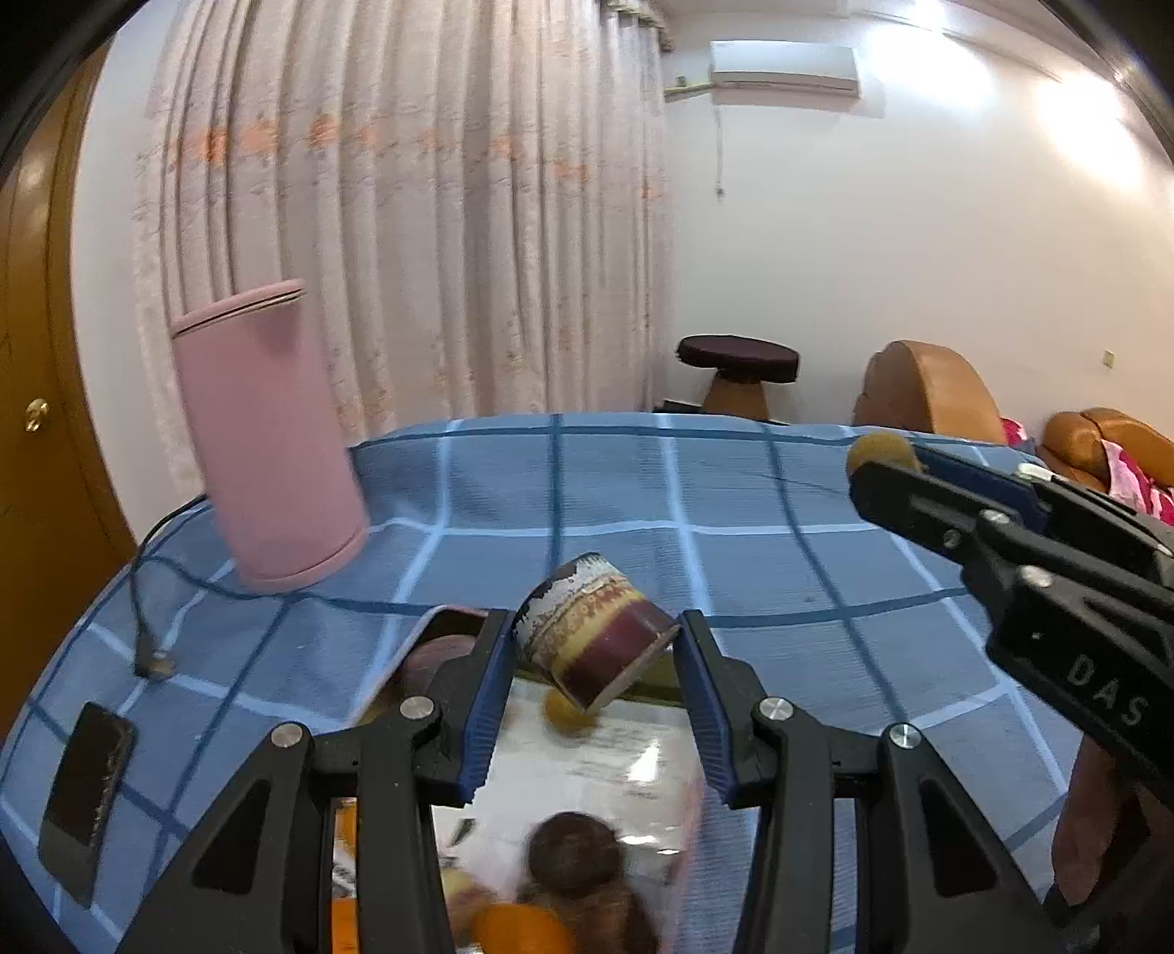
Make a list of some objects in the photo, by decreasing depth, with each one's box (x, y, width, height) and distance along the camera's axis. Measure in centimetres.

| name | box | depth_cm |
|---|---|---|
| dark round stool | [677, 335, 123, 85] | 192.8 |
| brown leather chair | [853, 341, 153, 103] | 110.6 |
| pink cylindrical container | [172, 280, 196, 312] | 27.7 |
| dark brown round fruit | [528, 812, 95, 87] | 13.4 |

